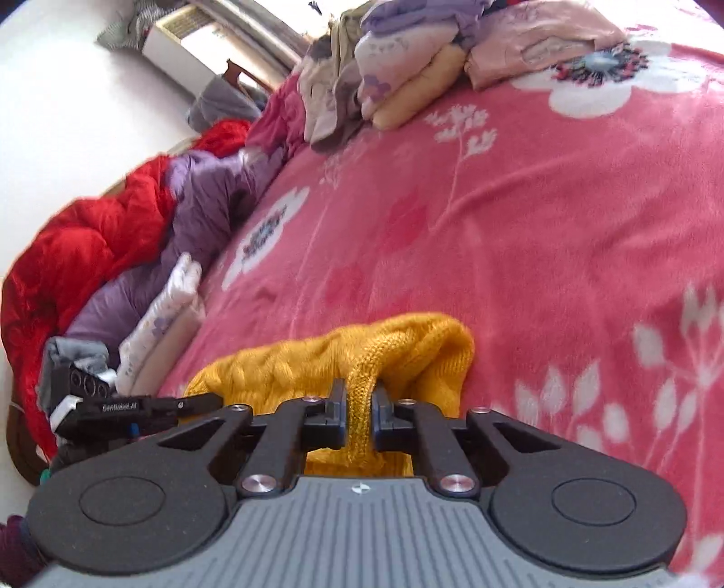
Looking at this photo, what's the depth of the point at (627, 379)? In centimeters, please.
10.4 centimeters
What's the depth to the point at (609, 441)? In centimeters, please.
9.8 centimeters
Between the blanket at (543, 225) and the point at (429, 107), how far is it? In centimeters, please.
33.1 centimeters
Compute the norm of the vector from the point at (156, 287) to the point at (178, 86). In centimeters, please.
172.6 centimeters
